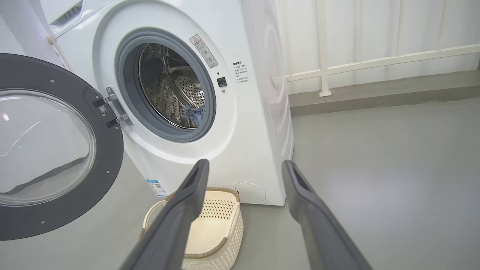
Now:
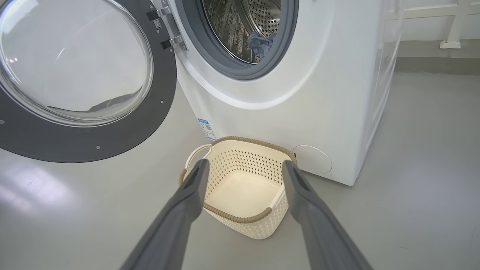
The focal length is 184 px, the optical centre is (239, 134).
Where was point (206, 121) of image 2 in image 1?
[155, 180]
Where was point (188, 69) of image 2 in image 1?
[135, 139]
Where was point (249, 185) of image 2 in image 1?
[206, 231]
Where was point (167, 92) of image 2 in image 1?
[116, 162]
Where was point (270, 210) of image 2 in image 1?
[226, 239]
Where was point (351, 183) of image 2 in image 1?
[283, 204]
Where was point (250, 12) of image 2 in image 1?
[181, 88]
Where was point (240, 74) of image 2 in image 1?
[183, 138]
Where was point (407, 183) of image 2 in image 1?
[318, 193]
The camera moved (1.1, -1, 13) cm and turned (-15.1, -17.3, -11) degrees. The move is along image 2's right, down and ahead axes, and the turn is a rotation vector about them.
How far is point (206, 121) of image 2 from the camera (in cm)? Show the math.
Match in image 1: (155, 180)
Lens distortion: small
Corrected for the turn = (155, 180) rotated by (15.1, 17.3, 11) degrees = (215, 119)
Shift in x = 215 - 206 = 9 px, too small to triangulate
Depth: about 70.3 cm
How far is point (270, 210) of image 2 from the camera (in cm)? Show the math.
Match in image 1: (226, 239)
Lens distortion: small
Corrected for the turn = (226, 239) rotated by (15.1, 17.3, 11) degrees = (267, 184)
Shift in y = 184 - 210 = -26 px
Pixels from centre = 184 - 134 = 50 px
Depth = (focal length * move down - pixels from centre * move ahead) / shift = (184 * (-1) - 50 * 13) / (-26) = (-184 - 650) / (-26) = -834 / (-26) = 32.1 cm
